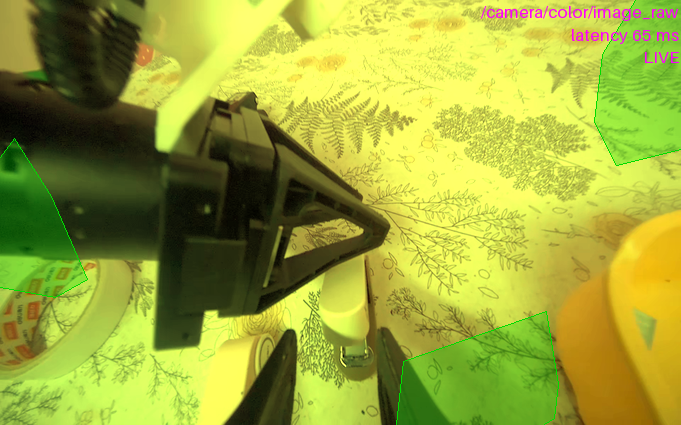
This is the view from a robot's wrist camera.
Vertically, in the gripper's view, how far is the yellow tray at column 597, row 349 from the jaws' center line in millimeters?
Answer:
1 millimeter down
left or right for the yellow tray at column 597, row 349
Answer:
right
